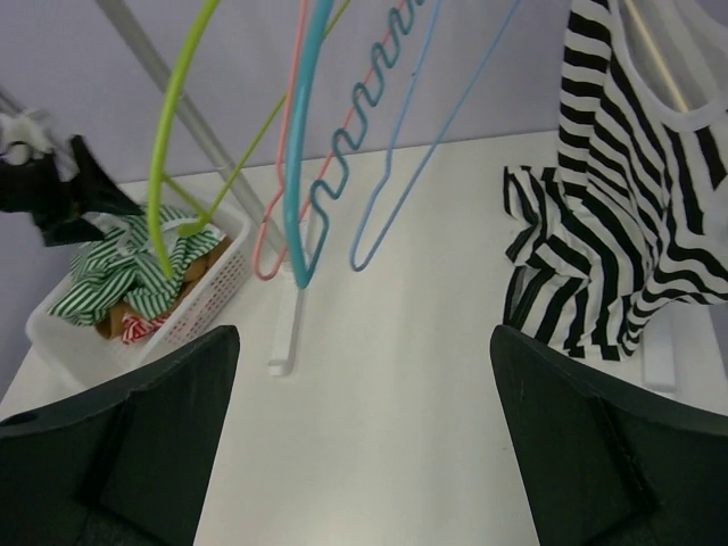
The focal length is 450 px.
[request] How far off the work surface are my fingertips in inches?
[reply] 17.4 in
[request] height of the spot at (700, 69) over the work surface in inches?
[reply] 13.8 in
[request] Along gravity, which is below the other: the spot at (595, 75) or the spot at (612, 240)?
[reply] the spot at (612, 240)
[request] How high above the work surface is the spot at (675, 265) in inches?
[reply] 9.3 in
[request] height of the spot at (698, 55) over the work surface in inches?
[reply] 13.9 in
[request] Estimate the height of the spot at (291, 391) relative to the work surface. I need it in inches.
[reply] 0.0 in
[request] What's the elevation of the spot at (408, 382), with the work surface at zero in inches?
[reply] 0.0 in
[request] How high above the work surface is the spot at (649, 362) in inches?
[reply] 0.6 in
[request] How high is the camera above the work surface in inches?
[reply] 22.5 in
